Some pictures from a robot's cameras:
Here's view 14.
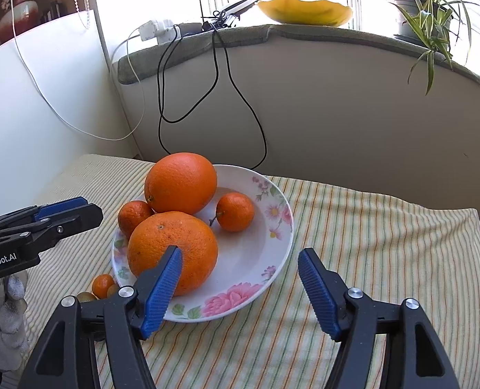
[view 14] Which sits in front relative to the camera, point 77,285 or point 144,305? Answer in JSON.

{"estimate": "point 144,305"}

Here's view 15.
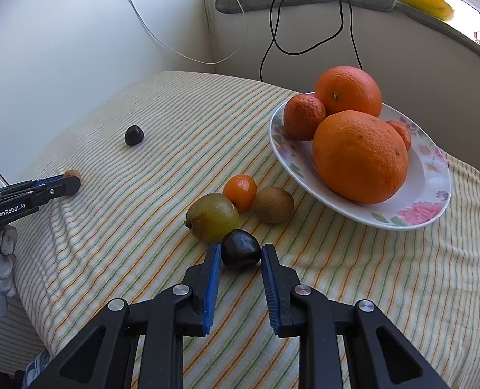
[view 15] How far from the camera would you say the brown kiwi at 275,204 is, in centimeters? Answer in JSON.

{"estimate_cm": 13.5}

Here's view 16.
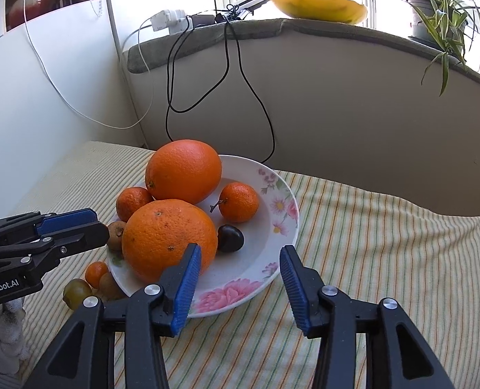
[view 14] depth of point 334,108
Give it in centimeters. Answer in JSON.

{"estimate_cm": 34.2}

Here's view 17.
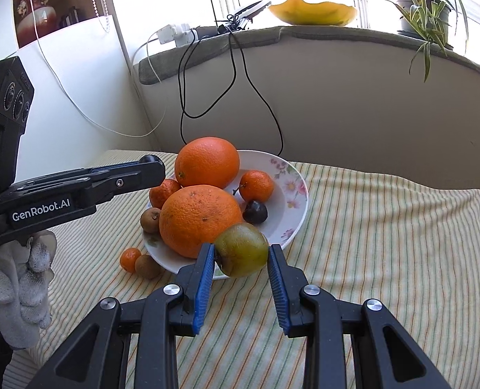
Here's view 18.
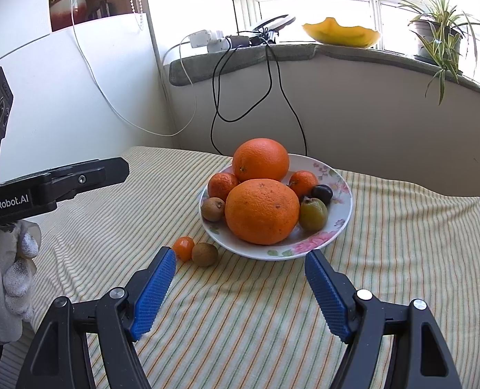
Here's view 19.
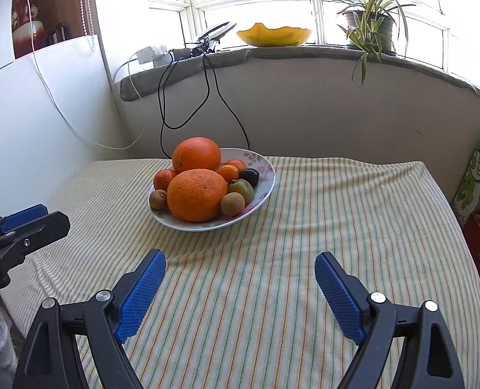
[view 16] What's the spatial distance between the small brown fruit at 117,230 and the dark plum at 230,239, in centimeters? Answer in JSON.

{"estimate_cm": 9.6}

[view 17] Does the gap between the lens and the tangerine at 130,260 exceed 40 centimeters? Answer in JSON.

{"estimate": false}

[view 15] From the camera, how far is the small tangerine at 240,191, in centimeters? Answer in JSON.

{"estimate_cm": 14.6}

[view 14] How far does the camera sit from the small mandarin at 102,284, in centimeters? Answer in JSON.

{"estimate_cm": 16.2}

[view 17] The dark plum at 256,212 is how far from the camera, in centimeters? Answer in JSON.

{"estimate_cm": 20.7}

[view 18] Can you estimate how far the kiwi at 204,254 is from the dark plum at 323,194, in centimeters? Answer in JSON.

{"estimate_cm": 14.3}

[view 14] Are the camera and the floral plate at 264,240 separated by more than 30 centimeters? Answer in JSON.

{"estimate": false}

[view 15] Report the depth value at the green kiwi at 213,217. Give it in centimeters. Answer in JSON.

{"estimate_cm": 12.5}

